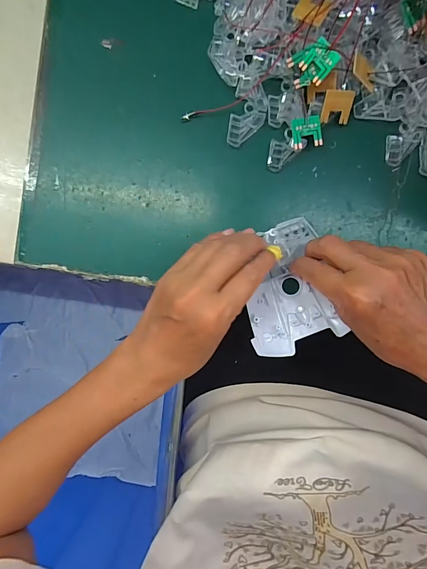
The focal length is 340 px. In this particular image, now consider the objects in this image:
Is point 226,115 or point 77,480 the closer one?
point 226,115

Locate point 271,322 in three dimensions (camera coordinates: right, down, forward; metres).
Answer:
(0.053, 0.034, 0.314)

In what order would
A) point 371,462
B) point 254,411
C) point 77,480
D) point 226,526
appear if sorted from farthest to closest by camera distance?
point 77,480 → point 254,411 → point 371,462 → point 226,526

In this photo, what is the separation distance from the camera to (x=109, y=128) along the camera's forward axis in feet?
1.053

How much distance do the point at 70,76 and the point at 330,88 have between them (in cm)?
23.5

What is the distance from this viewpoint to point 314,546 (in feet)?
0.848

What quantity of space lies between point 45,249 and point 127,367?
151 millimetres

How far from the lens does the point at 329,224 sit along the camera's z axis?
316 mm

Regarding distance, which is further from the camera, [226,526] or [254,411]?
[254,411]

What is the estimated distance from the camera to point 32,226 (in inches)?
12.98

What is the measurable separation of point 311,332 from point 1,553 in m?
0.308

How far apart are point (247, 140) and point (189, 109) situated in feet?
0.199

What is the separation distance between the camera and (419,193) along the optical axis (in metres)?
0.312

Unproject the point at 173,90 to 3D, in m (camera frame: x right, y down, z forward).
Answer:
(-0.037, -0.179, 0.317)

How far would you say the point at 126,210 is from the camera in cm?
32.5

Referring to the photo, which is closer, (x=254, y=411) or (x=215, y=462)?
(x=215, y=462)

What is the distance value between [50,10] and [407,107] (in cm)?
33.3

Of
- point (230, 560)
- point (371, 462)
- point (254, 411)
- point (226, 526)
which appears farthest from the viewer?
point (254, 411)

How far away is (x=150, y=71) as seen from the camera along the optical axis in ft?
1.043

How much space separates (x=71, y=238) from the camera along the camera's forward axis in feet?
1.075

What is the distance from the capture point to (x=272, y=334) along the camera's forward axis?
1.020 ft

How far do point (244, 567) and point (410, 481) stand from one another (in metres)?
0.189

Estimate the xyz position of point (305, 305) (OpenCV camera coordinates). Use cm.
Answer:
(8.5, 2.0, 31.6)
